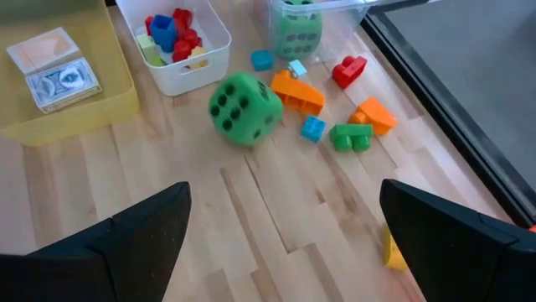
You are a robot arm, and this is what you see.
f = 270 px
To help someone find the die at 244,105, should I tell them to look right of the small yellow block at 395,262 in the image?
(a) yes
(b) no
b
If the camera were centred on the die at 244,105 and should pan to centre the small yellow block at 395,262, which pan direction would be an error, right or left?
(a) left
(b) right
a
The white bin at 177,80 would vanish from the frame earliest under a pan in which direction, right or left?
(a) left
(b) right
b
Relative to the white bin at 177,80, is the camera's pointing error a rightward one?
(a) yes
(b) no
a
